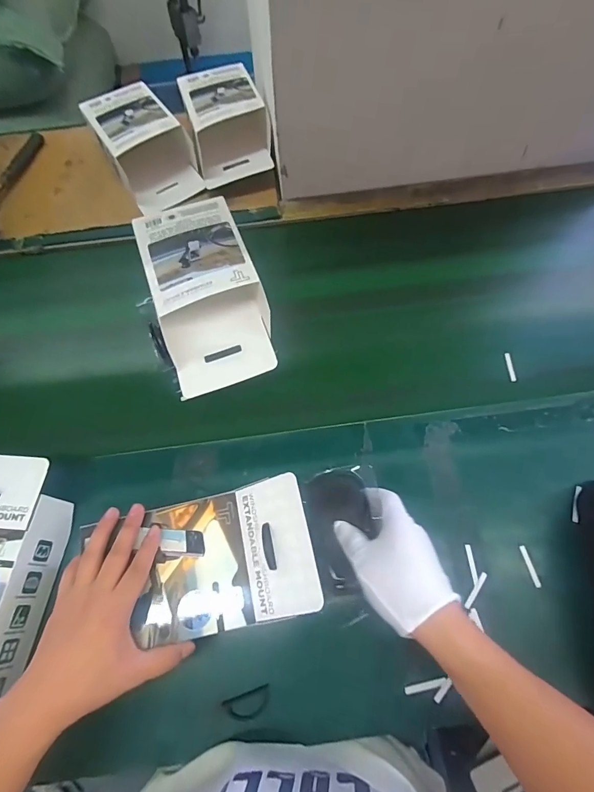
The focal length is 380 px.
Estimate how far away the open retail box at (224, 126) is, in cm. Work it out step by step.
Opposite edges: (214, 68), (243, 179)
Real size: about 22.1 cm
Apparent size = sqrt((243 - 214)^2 + (179 - 68)^2) = 115 px
Distance from the camera = focal length * real size / apparent size = 380 * 22.1 / 115 = 73.0 cm
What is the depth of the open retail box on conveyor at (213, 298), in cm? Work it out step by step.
Opposite edges: (180, 206), (234, 384)
Real size: about 25.2 cm
Apparent size = sqrt((234 - 180)^2 + (384 - 206)^2) = 186 px
Distance from the camera = focal length * real size / apparent size = 380 * 25.2 / 186 = 51.5 cm
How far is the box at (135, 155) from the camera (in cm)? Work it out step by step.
Opposite edges: (115, 89), (182, 202)
Real size: about 24.6 cm
Apparent size = sqrt((182 - 115)^2 + (202 - 89)^2) = 131 px
Distance from the camera = focal length * real size / apparent size = 380 * 24.6 / 131 = 71.4 cm
